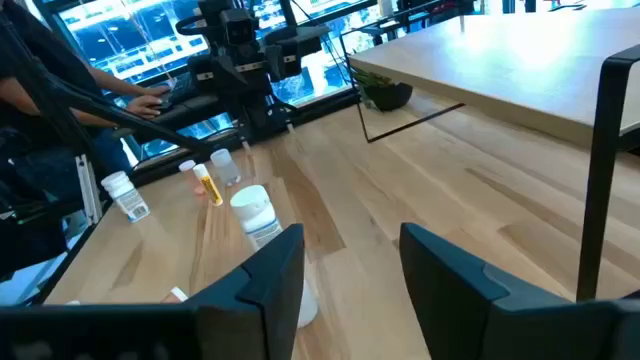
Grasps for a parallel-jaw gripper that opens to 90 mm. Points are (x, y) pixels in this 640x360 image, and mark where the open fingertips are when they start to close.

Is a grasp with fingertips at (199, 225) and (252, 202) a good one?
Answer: No

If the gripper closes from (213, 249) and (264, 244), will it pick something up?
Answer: No

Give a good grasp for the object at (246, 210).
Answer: [[233, 231], [283, 206]]

